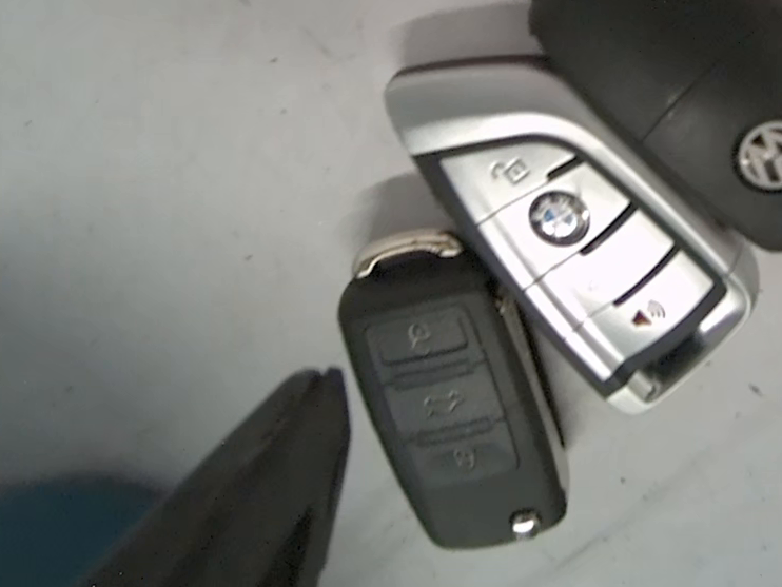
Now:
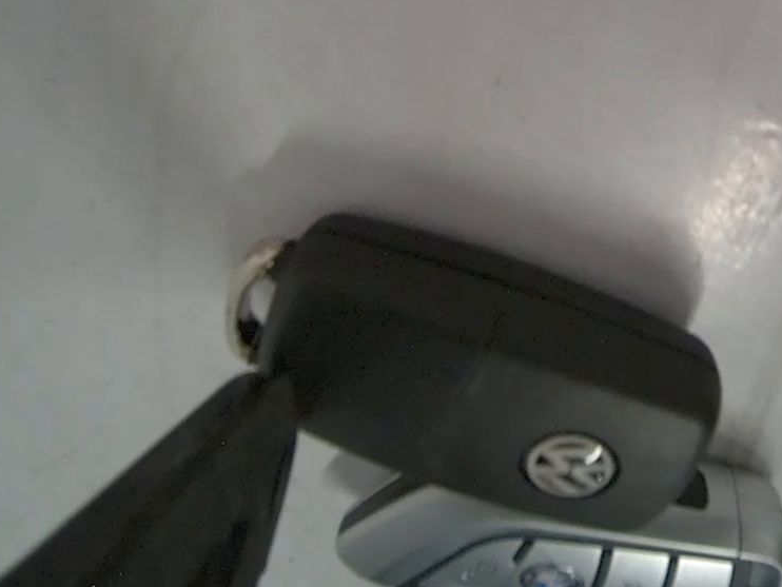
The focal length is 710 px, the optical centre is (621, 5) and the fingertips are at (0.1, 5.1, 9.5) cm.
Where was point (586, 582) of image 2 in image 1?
[587, 235]
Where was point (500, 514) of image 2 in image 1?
[583, 124]
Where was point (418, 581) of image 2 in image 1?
[444, 156]
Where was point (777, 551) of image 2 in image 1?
[747, 298]
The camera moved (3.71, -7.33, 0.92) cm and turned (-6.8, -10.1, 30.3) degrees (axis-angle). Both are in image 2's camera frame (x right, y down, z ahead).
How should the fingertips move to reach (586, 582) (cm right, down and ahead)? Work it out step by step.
Same point in image 1: (587, 235)
Lens distortion: small
Without the rotation = (587, 235) rotated by (6.8, 10.1, -30.3) degrees = (805, 106)
Disparity in y = 106 - 582 = -476 px
Pixels from centre = 106 - 5 = 101 px
Depth = (focal length · move down - pixels from centre · move ahead) / disparity = (710 · (-7.33) - 101 · 0.92) / (-476) = (-5204.3 - 92.92) / (-476) = -5297.22 / (-476) = 11.1 cm
Right of the camera ≈ -0.5 cm
Down from the camera ≈ 8.4 cm
Offset = (right, down, depth) - fingertips = (-0.5, 8.4, 11.1) - (0.1, 5.1, 9.5) = (-0.6, 3.3, 1.6) cm
Between the fingers? no
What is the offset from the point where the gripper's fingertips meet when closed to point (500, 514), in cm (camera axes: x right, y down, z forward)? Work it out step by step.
Same point in image 1: (583, 124)
Lens distortion: small
Without the rotation = (583, 124) rotated by (6.8, 10.1, -30.3) degrees = (746, 14)
Disparity in y = 14 - 514 = -500 px
Pixels from centre = 14 - 5 = 9 px
Depth = (focal length · move down - pixels from centre · move ahead) / disparity = (710 · (-7.33) - 9 · 0.92) / (-500) = (-5204.3 - 8.28) / (-500) = -5212.58 / (-500) = 10.4 cm
Right of the camera ≈ -1.8 cm
Down from the camera ≈ 7.0 cm
Offset = (right, down, depth) - fingertips = (-1.8, 7.0, 10.4) - (0.1, 5.1, 9.5) = (-1.9, 1.9, 0.9) cm
Between the fingers? no
